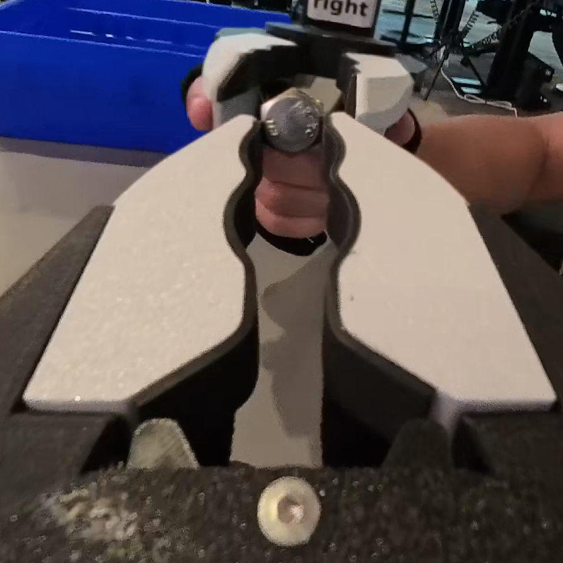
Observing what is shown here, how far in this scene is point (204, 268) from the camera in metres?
0.084

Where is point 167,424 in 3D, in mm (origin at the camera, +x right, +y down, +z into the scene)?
(-13, 15, 66)

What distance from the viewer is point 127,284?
8.1 centimetres

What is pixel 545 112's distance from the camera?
2.821 m

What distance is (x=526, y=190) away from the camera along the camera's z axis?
0.454 m

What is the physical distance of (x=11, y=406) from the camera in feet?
0.226

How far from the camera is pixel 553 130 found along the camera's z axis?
0.447 metres

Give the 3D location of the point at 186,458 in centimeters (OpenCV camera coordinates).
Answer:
(-1.0, 1.8, 6.3)

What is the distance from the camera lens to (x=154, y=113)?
1.424ft

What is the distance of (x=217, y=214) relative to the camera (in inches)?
3.63

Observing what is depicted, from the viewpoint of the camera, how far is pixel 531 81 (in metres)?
2.762
